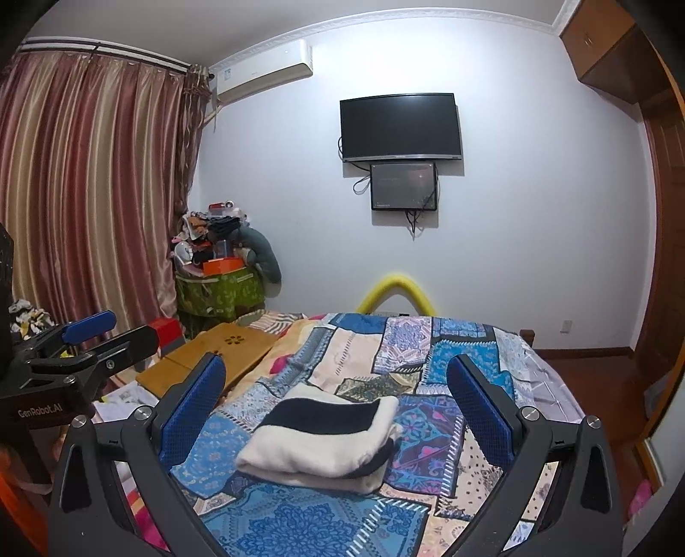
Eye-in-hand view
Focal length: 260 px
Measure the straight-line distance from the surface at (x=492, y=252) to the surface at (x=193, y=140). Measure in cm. About 243.8 cm.
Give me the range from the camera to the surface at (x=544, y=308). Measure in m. I'd estimate 1.353 m.
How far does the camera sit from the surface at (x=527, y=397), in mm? The camera is 500 mm from the surface at (x=527, y=397).
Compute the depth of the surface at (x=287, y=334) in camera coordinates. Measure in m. About 0.954 m.
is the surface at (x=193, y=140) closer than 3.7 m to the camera yep
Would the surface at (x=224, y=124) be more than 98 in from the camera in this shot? nope
